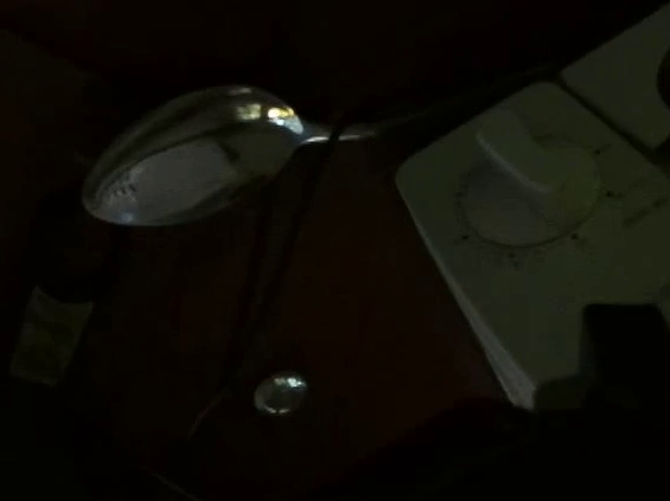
1. What's your best estimate of how long the spoon is?
60 millimeters
